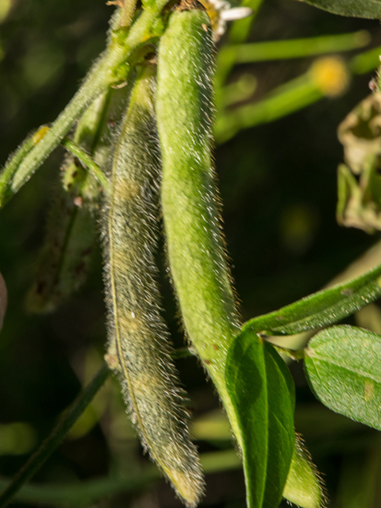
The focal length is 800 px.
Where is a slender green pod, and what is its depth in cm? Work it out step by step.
Position in the image: (196, 204)
Edges: (172, 17), (287, 498)
Size in the image = sqrt((287 - 172)**2 + (498 - 17)**2) = 495 px
Real size ~ 6.2 cm
Depth = focal length * real size / size in the image = 800 * 6.2 / 495 = 10.0 cm
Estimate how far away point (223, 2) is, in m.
0.132
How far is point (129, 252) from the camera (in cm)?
10.2
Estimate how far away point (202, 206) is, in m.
0.100
